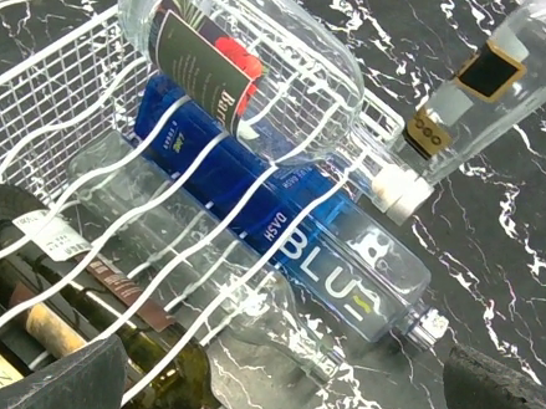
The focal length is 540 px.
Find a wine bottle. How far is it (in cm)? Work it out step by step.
Position in the image: (537, 54)
Endpoints: (477, 51), (535, 109)
Size in pixels = sqrt((535 - 477)**2 + (109 - 51)**2) = 82 px
Actual size ~ 6.5 cm
Distance from the camera = focal length * actual size / size in pixels = 540 * 6.5 / 82 = 42.8 cm
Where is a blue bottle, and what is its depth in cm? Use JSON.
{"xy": [340, 259], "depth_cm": 42.3}
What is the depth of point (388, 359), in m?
0.472
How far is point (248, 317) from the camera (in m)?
0.443
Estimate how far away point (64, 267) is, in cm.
35.7
